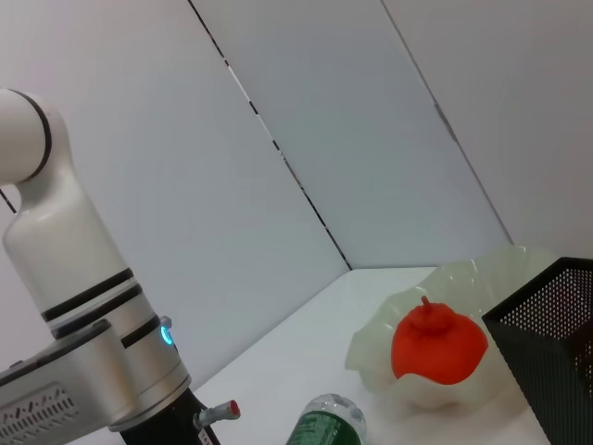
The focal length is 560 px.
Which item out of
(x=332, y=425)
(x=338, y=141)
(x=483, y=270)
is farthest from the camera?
(x=338, y=141)

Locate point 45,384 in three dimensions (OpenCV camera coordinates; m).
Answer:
(-0.146, 0.092, 0.323)

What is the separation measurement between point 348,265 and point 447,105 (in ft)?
1.546

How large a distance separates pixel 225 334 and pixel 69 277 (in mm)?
591

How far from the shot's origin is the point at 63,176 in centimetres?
37.1

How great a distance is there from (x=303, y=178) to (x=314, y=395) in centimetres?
43.1

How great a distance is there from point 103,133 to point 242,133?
222 millimetres

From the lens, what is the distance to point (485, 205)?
64.6 centimetres

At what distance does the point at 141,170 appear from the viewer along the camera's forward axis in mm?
879

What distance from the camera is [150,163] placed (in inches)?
34.84

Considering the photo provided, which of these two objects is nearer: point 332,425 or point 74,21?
point 332,425

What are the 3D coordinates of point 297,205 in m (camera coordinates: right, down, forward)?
(-0.009, -0.032, 0.991)

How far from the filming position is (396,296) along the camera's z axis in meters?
0.619

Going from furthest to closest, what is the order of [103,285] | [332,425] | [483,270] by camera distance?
1. [483,270]
2. [332,425]
3. [103,285]

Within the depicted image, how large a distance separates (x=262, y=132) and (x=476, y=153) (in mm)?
448

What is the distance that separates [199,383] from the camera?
0.901 metres

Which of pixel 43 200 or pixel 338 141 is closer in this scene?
pixel 43 200

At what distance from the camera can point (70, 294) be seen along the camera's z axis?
351mm

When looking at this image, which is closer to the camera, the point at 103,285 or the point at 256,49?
the point at 103,285

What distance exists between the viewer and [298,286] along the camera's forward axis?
0.984 m

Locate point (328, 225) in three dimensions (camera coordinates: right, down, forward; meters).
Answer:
(0.046, 0.004, 1.001)

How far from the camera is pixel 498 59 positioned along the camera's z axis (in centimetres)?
52.7

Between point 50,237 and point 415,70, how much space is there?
0.425 metres
